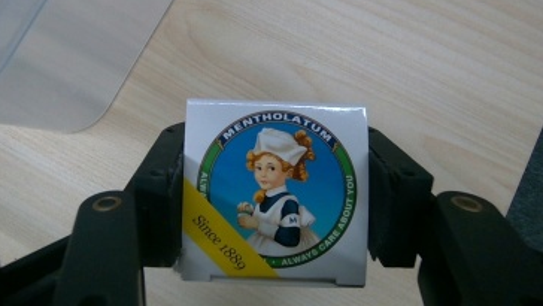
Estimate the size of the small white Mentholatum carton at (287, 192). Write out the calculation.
Actual span ≈ 4.1 cm
Opposite edges: (184, 189), (367, 196)
Span in pixels = √((367 - 184)² + (196 - 189)²) = 183 px
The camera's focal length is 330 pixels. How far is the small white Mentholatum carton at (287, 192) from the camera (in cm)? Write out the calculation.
Distance = focal length × actual span / span in pixels = 330 × 4.1 / 183 = 7.4 cm
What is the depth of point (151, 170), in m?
0.067
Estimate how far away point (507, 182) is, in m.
0.181
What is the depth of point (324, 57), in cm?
19.2
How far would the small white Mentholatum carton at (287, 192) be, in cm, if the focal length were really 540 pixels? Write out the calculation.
Distance = focal length × actual span / span in pixels = 540 × 4.1 / 183 = 12.1 cm
